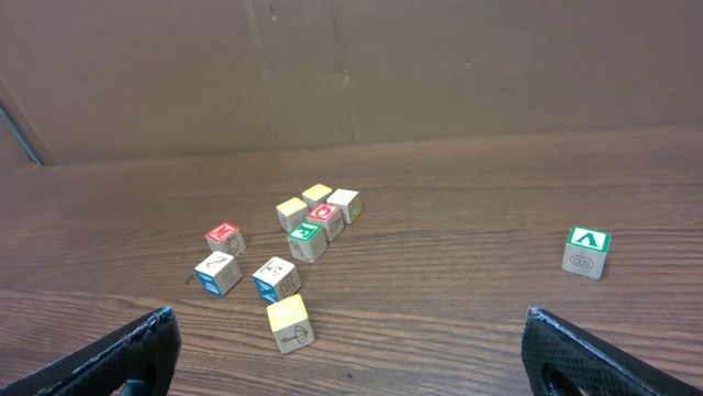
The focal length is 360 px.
Is the cube at 289,320 wider than 0.63 inches across? yes
Is the white block at 218,273 too wide to fit between gripper fingers that open to 1.1 inches? yes
